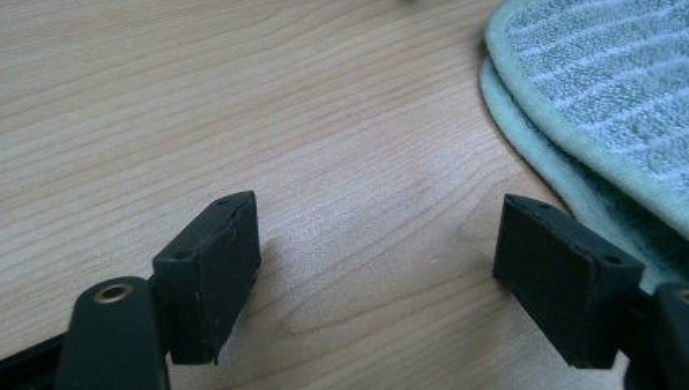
Query: At what distance from the camera does the spot at pixel (444, 355) appear? (Unit: inches) Return JSON.
Result: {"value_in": 3.7}
Query: Looking at this photo, what's the depth of the spot at pixel (637, 213)? (Unit: inches) Return JSON.
Result: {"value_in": 4.2}
Query: Depth to the spot at pixel (283, 345), please. (Unit: inches) Return JSON.
Result: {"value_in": 3.7}
Query: i need the depth for the spot at pixel (418, 267)
(Unit: inches) Return JSON.
Result: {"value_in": 4.1}
Query: From this vantage point, how far off is the spot at pixel (137, 38)? (Unit: inches) Return JSON.
Result: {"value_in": 6.0}
Query: Tell me the distance from the viewpoint to the spot at pixel (142, 374). (Unit: inches) Return JSON.
Result: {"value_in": 1.8}
Query: Checking: how far is the spot at pixel (527, 41) from my camera right now? (Unit: inches) Return JSON.
Result: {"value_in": 5.4}
